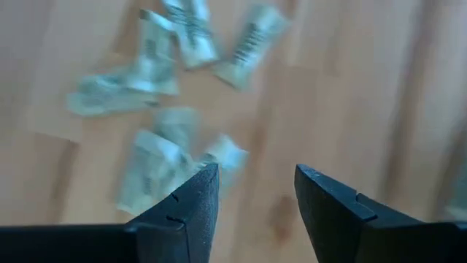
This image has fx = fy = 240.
Input: how far do I still have to push forward to be even with the thin packet at <188, 11>
Measure in cm.
Output: 9.3
Input: Exercise: find the lateral displacement from the fingertips to the thin packet at <188, 11>. Measure in cm. Count right as positive.
Output: -4.5
Input: Seen from my wrist camera, is the thin packet at <188, 11> above or below my line, and how far, in cm? Use signs: + is down.
Output: -7.7
